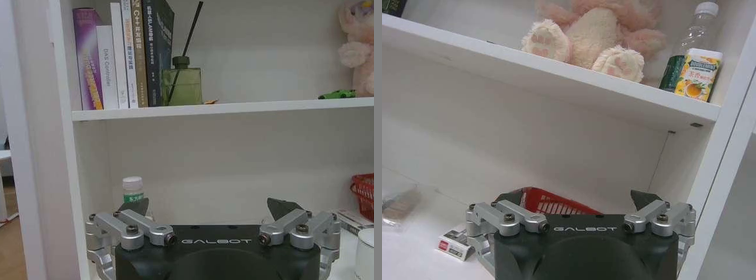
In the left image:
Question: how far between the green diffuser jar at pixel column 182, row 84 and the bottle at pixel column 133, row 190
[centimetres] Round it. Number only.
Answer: 27

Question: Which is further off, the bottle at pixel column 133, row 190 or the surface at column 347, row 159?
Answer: surface at column 347, row 159

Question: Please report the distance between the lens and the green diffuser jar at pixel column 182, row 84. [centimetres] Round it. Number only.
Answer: 60

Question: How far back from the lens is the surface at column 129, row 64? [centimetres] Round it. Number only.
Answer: 53

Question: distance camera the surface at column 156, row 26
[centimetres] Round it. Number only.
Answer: 53

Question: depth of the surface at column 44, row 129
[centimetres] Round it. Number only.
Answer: 72

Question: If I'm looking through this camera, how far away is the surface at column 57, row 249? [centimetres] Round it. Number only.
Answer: 75

